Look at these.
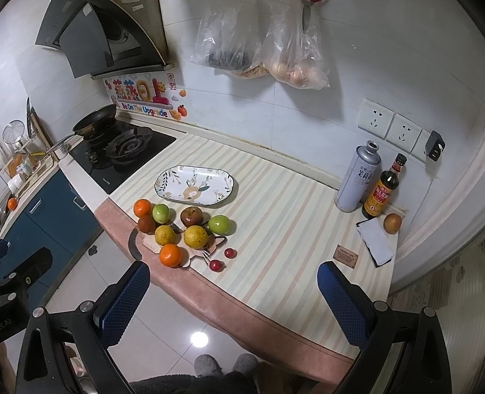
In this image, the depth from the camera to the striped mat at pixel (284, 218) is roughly 59 cm.
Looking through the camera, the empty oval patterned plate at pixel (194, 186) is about 67 cm away.
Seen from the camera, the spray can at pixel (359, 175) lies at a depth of 49 cm.
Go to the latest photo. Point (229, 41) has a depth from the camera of 40 cm.
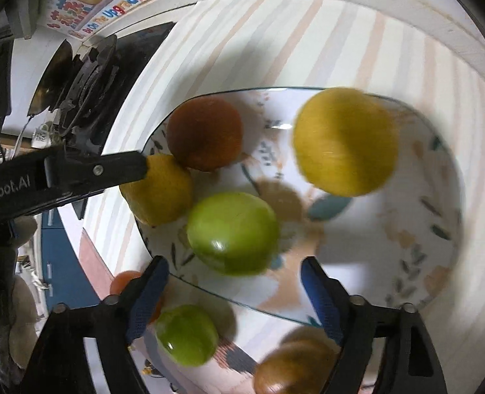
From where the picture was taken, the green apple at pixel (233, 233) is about 11 cm away.
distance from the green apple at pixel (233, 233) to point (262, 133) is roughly 9 cm
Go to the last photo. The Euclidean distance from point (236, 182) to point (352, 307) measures 12 cm.
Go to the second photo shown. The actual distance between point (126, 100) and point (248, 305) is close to 32 cm.
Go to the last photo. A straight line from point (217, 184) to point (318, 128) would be 10 cm long.
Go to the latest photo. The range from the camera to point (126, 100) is 26 cm.
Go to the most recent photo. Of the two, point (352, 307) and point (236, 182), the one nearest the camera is point (352, 307).
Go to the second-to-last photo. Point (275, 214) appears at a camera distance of 60 cm.
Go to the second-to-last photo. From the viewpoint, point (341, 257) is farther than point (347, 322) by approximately 43 cm.
